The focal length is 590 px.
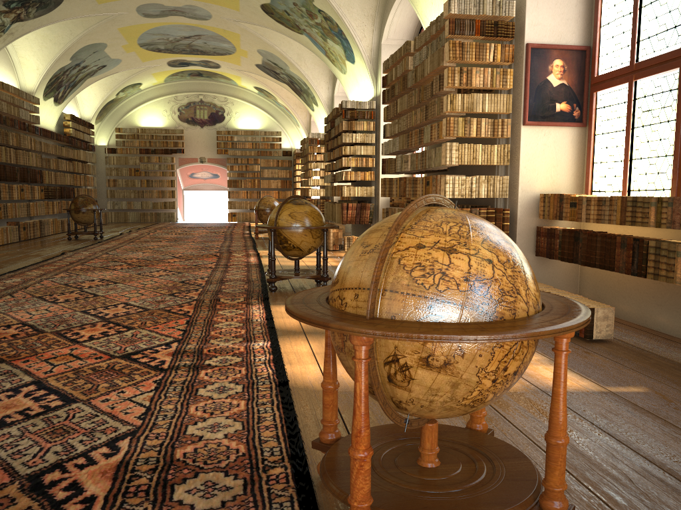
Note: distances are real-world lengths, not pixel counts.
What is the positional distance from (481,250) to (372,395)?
738 millimetres

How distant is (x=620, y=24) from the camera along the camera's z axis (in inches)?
271

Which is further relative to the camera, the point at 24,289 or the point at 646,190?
the point at 24,289

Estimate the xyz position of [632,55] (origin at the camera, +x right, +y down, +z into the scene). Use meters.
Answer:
(3.25, -2.36, 6.56)

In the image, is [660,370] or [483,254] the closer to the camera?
[483,254]

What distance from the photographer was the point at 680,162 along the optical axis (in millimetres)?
5919

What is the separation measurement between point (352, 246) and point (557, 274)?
5.98 m

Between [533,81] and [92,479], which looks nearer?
[92,479]

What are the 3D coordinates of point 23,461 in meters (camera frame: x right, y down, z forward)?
(-1.68, 1.03, 3.13)

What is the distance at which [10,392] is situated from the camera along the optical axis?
4215 millimetres

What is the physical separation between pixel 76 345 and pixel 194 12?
55.8 feet

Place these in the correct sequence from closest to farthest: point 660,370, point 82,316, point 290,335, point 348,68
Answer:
point 660,370 → point 290,335 → point 82,316 → point 348,68

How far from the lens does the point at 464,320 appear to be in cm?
212

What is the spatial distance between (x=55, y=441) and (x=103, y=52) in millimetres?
22504

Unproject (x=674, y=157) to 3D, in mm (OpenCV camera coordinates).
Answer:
(3376, -1105, 5968)

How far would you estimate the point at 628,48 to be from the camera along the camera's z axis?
265 inches

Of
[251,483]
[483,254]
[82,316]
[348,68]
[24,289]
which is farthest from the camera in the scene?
[348,68]

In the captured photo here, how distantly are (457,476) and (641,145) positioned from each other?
17.7ft

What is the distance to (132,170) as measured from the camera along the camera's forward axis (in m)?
30.3

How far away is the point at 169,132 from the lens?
30.4 meters

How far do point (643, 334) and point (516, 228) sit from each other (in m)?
2.08

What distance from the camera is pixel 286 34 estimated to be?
18.9 m

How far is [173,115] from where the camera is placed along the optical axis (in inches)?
1224
